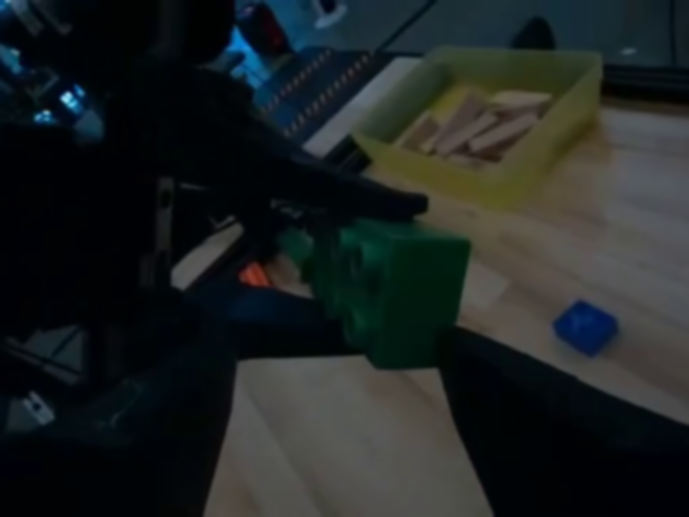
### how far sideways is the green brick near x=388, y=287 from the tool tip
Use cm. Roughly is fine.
For the fingers to line up with the green brick near x=388, y=287, the hand should shift 1 centimetre to the right.

